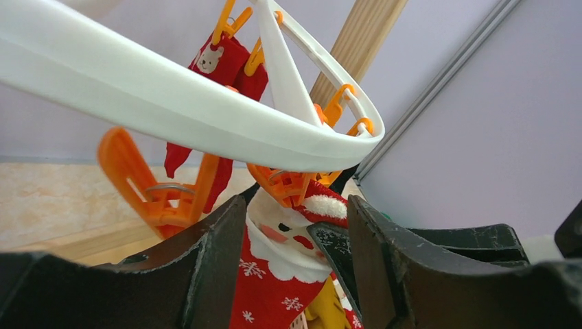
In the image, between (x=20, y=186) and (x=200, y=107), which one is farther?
(x=20, y=186)

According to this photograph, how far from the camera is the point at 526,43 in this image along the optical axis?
655mm

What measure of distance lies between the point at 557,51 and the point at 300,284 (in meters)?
0.744

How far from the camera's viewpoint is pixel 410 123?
87.6cm

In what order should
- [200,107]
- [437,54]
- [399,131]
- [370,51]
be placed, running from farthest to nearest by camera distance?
[399,131] → [437,54] → [370,51] → [200,107]

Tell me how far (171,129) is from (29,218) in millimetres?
542

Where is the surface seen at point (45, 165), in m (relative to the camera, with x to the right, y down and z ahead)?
(-0.450, 0.002, 0.527)

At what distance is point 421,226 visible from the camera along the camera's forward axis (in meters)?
0.841

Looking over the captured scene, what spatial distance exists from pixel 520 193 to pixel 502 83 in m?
0.260

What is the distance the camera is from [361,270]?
117mm

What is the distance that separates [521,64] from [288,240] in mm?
745

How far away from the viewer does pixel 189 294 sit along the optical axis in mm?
71

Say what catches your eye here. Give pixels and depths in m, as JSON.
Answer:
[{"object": "sock", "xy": [274, 275], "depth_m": 0.214}, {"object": "orange clip", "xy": [285, 186], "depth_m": 0.162}]

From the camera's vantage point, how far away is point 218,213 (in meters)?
0.116

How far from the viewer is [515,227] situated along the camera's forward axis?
0.656 meters

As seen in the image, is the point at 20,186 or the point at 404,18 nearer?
the point at 20,186

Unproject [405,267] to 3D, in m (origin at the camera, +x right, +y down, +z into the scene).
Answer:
(0.026, 0.025, 0.071)

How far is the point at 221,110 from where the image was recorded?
0.082 m
